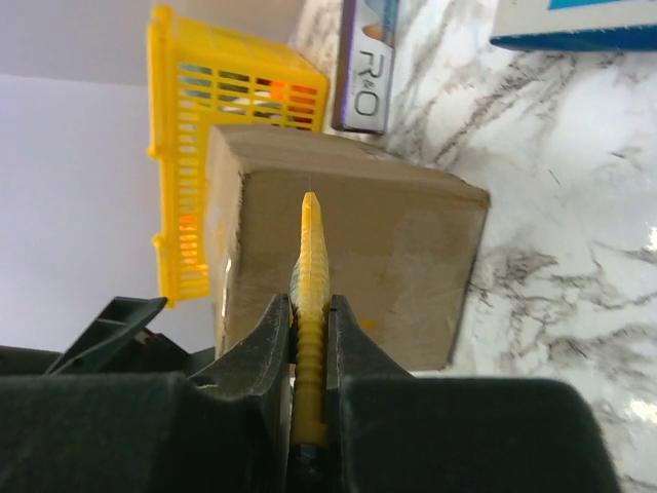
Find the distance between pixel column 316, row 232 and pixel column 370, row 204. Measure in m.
0.108m
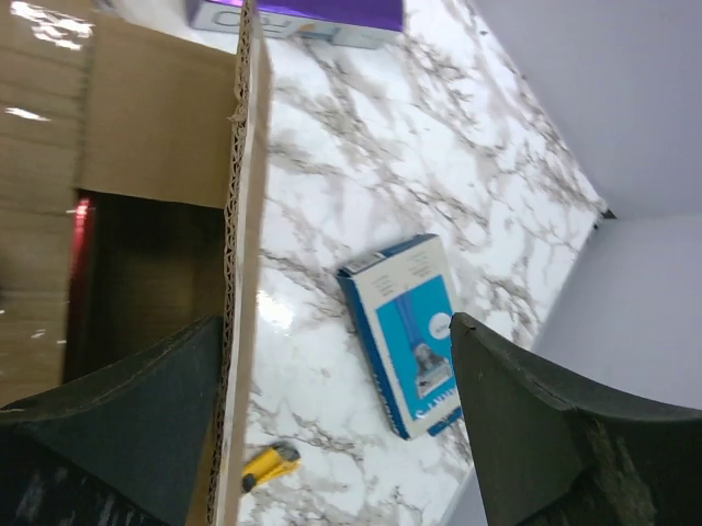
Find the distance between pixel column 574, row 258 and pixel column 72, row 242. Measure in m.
0.625m
